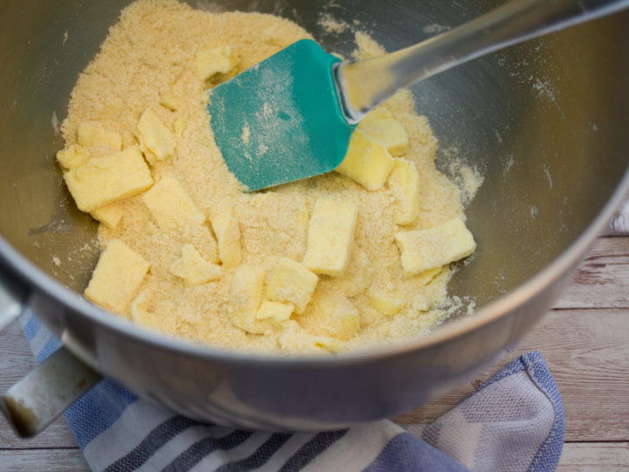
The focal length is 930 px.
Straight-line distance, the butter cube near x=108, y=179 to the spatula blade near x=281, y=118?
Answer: 8.0 cm.
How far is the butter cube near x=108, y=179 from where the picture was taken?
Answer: 40.2 cm.
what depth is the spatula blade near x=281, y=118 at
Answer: 41.4 cm.
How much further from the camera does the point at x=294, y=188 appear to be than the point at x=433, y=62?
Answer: 7.6 cm.
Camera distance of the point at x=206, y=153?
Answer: 42.4 cm.
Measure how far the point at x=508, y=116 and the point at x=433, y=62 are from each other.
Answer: 7.9 cm.
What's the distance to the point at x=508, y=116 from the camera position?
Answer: 41.7 cm.
